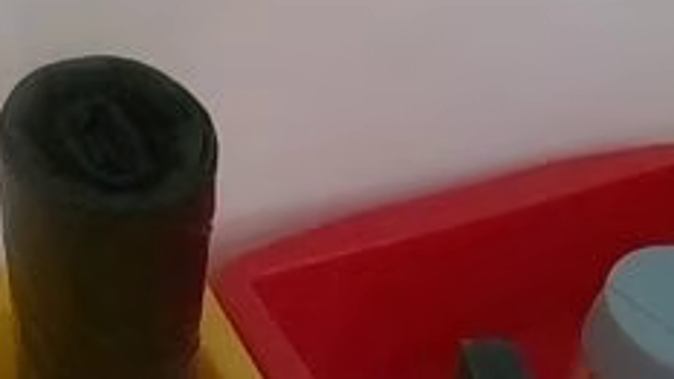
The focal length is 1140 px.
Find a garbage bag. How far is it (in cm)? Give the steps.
Position in the image: (96, 339)
Edge pixels: (17, 336), (199, 347)
Span in pixels = √((199 − 17)² + (347 − 336)²) = 182 px
True span ≈ 3.9 cm
Distance from the camera = focal length × true span / span in pixels = 1140 × 3.9 / 182 = 24.4 cm
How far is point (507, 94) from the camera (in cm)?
35.8
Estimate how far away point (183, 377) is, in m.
0.256
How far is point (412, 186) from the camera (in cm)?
37.1
